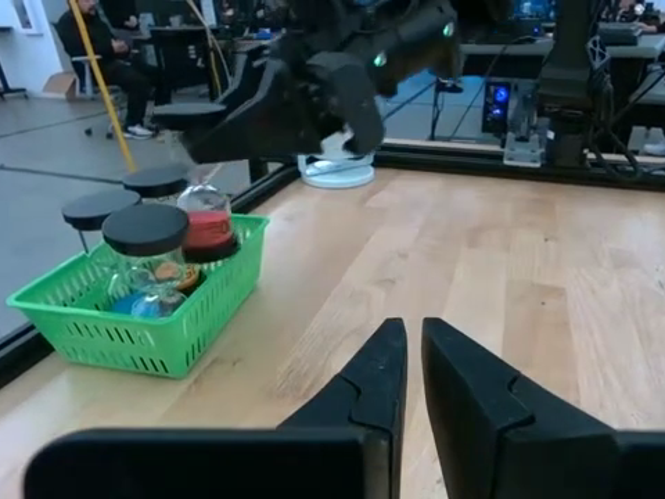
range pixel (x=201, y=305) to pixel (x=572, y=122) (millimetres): 537
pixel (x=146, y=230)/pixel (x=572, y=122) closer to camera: pixel (x=146, y=230)
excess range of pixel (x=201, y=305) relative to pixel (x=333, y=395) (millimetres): 228
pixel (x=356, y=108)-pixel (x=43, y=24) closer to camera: pixel (x=356, y=108)
